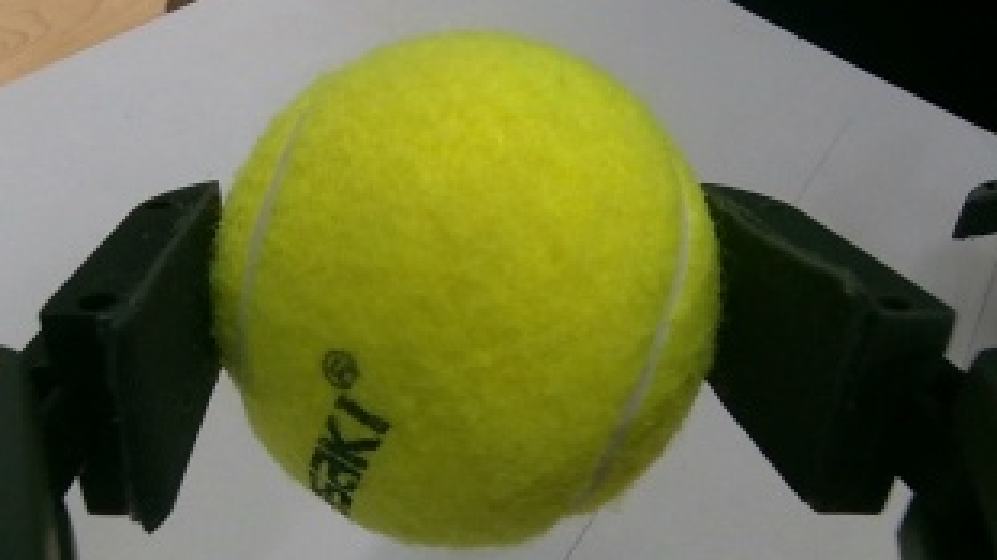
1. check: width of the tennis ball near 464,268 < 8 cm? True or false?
True
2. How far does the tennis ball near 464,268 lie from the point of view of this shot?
0.060 m
